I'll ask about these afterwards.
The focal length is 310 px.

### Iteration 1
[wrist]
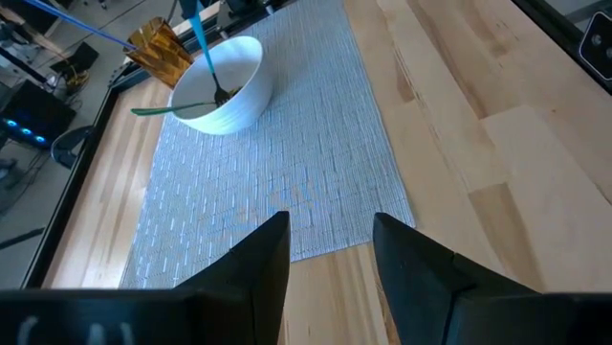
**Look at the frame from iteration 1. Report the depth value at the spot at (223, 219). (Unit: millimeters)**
384


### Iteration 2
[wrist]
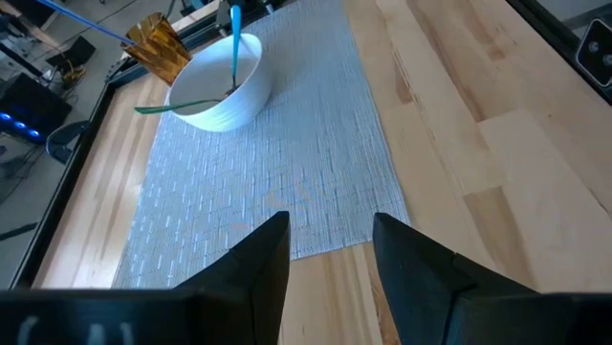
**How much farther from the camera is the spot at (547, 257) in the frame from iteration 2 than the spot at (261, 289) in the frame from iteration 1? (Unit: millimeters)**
160

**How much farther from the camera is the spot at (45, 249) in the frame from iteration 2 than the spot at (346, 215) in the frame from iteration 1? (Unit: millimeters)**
199

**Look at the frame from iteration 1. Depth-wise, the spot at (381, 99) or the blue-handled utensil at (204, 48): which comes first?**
spot at (381, 99)

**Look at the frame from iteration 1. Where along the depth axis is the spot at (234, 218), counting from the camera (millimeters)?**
378

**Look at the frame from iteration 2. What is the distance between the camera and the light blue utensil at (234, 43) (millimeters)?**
451

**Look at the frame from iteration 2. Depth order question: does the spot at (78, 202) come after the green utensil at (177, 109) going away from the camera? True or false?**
true

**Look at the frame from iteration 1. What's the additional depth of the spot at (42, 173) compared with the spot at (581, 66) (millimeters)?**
2424

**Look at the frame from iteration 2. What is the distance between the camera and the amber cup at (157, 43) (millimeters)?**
527

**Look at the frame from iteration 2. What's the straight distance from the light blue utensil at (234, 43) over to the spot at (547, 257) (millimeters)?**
441

